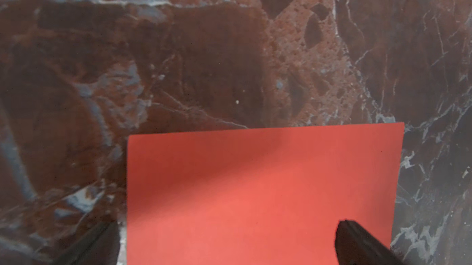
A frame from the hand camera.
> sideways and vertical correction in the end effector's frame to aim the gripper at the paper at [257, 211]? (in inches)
Right: 0.7 inches; down: 0.8 inches
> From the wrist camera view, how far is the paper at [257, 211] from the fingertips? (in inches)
Around 1.5 inches
